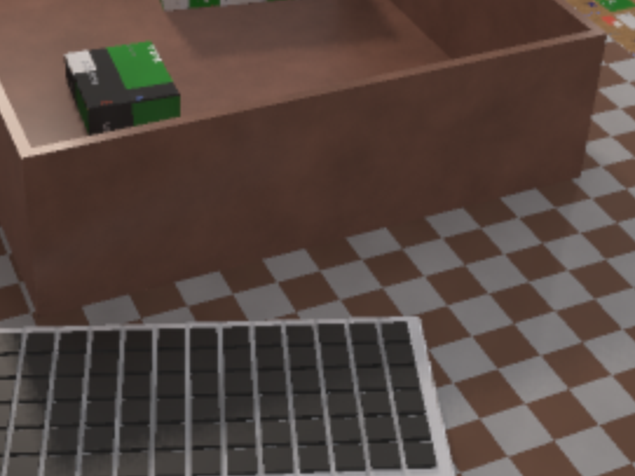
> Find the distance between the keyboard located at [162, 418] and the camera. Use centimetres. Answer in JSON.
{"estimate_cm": 70.9}
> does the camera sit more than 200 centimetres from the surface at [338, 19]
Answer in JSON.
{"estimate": false}
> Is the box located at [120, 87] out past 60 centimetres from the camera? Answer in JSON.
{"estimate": true}
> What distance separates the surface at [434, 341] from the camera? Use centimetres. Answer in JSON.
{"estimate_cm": 79.1}
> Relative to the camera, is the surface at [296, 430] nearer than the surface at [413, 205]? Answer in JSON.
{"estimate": true}
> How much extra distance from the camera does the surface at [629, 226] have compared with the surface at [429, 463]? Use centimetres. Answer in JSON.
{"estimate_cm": 19.6}
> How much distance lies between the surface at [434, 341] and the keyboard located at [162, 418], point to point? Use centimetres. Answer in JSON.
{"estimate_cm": 17.9}
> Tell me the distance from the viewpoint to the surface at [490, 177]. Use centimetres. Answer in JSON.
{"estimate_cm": 89.2}
